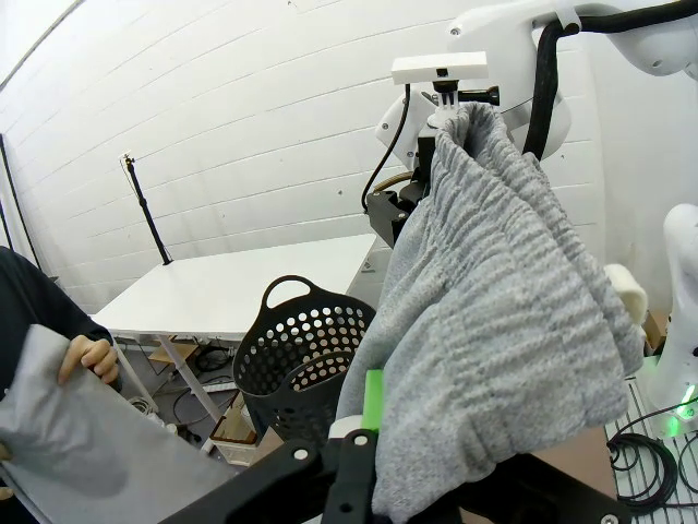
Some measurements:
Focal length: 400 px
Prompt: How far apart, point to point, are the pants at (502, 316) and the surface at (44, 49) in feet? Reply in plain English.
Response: Estimated: 9.8 feet.

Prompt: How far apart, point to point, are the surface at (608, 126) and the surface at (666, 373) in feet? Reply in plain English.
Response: Estimated: 3.8 feet.

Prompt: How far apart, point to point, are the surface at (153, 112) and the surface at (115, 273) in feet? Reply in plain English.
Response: Estimated: 3.9 feet.

